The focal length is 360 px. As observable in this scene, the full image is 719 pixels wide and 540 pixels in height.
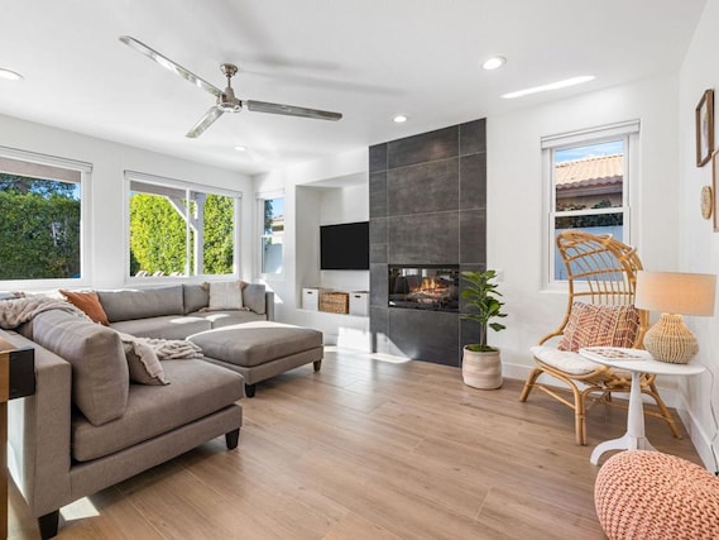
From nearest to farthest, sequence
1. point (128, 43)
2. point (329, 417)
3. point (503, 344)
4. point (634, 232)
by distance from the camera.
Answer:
point (128, 43) < point (329, 417) < point (634, 232) < point (503, 344)

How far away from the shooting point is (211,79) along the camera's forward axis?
297 cm

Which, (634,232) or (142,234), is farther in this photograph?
(142,234)

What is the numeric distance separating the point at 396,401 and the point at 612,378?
60.9 inches

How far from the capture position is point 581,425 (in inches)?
94.4

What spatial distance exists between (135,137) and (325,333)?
11.6ft

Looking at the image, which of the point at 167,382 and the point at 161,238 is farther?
the point at 161,238

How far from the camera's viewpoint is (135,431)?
1744mm

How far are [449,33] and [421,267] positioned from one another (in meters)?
2.48

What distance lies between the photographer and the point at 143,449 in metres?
1.78

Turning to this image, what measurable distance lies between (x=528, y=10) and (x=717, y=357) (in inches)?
89.3

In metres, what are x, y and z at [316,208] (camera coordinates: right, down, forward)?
(-0.73, -1.04, 6.00)

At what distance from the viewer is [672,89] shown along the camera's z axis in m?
2.98

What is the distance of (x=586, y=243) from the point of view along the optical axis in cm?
324

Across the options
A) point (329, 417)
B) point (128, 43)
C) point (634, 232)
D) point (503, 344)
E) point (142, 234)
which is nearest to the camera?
point (128, 43)

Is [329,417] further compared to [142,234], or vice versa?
[142,234]

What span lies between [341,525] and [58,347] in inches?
62.8

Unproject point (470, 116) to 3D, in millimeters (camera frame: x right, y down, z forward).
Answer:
(1168, -1613, 3838)

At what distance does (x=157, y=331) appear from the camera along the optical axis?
12.8 ft

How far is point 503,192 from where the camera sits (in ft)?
12.3

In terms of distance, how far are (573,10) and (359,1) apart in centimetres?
130

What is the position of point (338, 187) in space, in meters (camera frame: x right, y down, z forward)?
(-0.36, -1.34, 5.86)

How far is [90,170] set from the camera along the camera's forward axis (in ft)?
13.9
